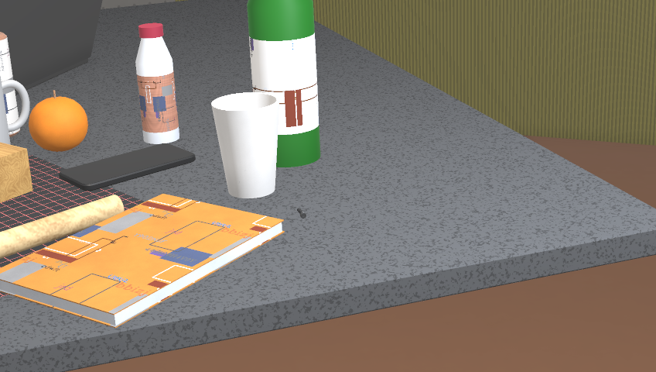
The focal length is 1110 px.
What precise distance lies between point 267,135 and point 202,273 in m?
0.222

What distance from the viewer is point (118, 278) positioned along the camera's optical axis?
0.988 m

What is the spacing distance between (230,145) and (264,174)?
5.0cm

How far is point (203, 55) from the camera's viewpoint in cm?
186.3

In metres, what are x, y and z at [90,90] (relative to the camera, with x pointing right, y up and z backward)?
(-0.358, 0.144, -1.676)

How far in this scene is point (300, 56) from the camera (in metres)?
1.259

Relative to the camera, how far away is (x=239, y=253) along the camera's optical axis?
1.054 meters

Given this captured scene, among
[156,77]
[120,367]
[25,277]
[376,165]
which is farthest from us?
[120,367]

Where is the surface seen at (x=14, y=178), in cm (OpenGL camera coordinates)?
(-34.9, 0.8, -123.5)

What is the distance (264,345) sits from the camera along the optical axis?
9.126 ft

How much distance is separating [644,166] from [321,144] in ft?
9.099

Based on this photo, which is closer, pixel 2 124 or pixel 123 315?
pixel 123 315

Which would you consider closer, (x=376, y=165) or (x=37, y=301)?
(x=37, y=301)

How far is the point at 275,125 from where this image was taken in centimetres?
119.1

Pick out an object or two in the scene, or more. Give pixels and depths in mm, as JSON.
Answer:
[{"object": "cup", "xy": [247, 142], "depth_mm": 1176}, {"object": "bottle", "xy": [156, 87], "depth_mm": 1381}]

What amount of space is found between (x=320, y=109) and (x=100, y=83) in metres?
0.395

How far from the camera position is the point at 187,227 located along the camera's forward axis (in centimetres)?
109.6

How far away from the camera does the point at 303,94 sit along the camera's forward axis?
1.275m
